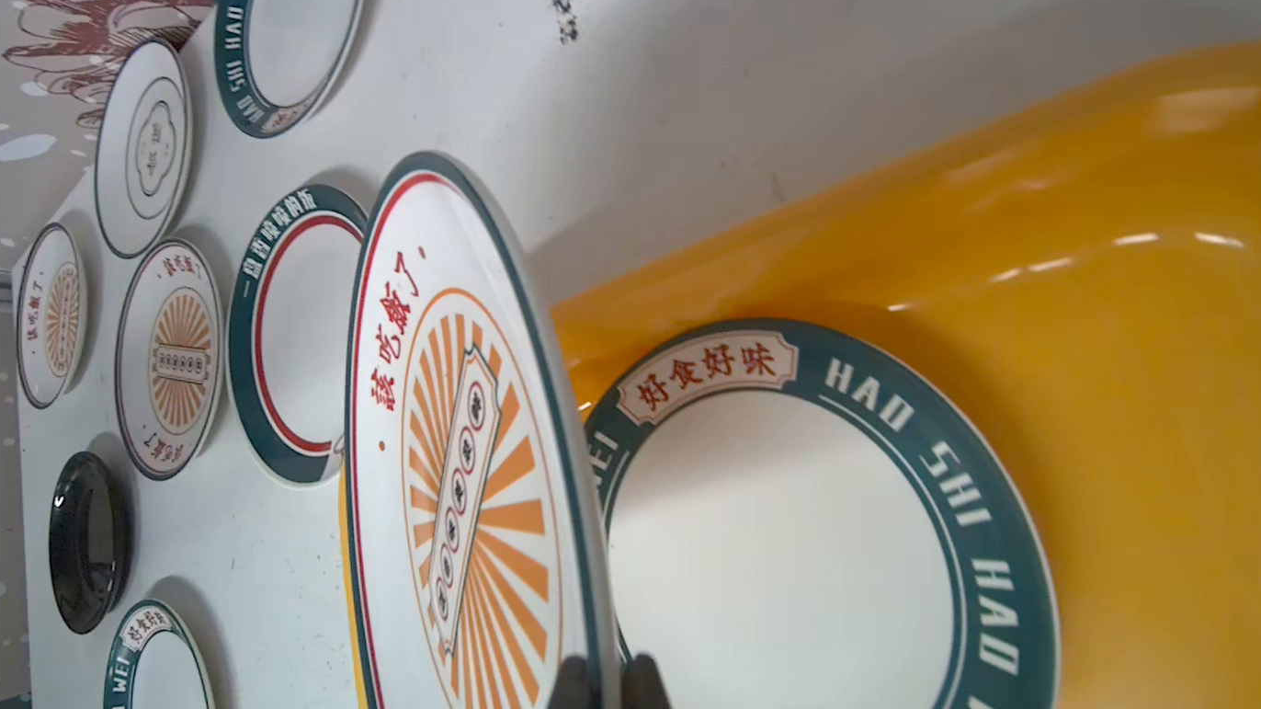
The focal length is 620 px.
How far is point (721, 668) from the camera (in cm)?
23.6
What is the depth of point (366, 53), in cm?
40.4
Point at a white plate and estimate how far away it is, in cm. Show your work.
Position in the image: (173, 335)
Opposite edges: (169, 240), (169, 477)
Size in the image = 477 - 240 = 237 px
Real size ~ 18.0 cm
Depth = focal length * real size / size in the image = 620 * 18.0 / 237 = 47.1 cm
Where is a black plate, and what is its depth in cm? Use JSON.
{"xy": [87, 515], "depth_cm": 56.2}
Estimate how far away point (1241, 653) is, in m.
0.169
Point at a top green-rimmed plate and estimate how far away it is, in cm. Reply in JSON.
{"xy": [473, 519], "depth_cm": 16.1}
